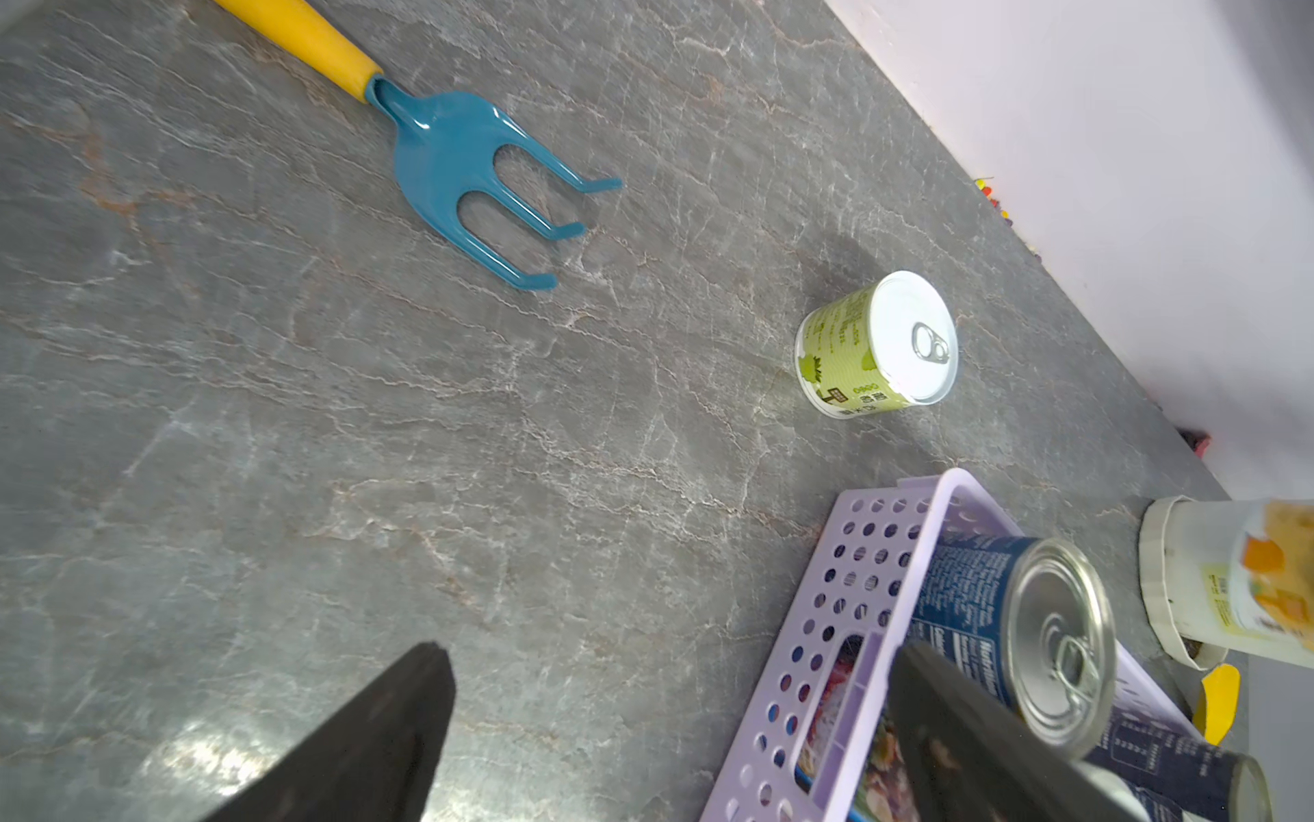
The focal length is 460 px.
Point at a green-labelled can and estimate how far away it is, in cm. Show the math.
Position in the image: (877, 344)
Endpoints: (865, 289), (886, 411)
Size in pixels = √((886 − 865)² + (411 − 289)²) = 124 px
Real size ≈ 6.9 cm
Distance = focal length × real size ÷ size in pixels = 460 × 6.9 ÷ 124 = 25.6 cm
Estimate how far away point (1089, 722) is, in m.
0.206
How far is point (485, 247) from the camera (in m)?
0.227
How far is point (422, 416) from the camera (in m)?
0.209
